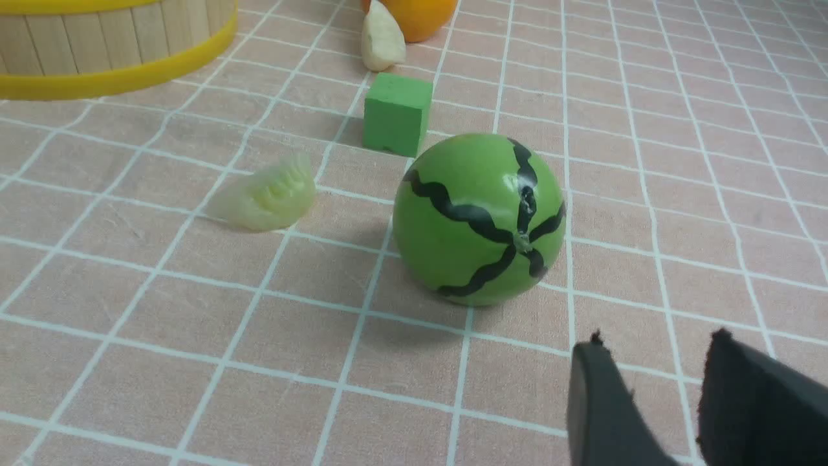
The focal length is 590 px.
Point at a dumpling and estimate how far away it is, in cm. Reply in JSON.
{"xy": [268, 195], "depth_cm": 29.2}
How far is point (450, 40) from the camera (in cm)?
48.9
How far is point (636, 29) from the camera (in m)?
0.55
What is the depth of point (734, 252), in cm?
33.4
